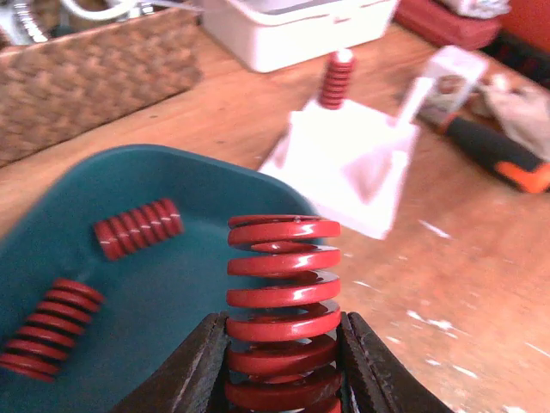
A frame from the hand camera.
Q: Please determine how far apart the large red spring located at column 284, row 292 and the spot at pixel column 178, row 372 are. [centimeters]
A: ~2.6 centimeters.
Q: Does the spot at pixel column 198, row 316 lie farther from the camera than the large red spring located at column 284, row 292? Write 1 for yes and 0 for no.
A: 1
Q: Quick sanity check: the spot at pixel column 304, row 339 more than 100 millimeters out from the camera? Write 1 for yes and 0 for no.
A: 0
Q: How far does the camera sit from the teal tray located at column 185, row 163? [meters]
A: ~0.228 meters.
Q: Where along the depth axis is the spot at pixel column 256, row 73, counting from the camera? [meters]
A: ~0.414 meters.
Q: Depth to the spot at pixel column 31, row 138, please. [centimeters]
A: ~27.0 centimeters.
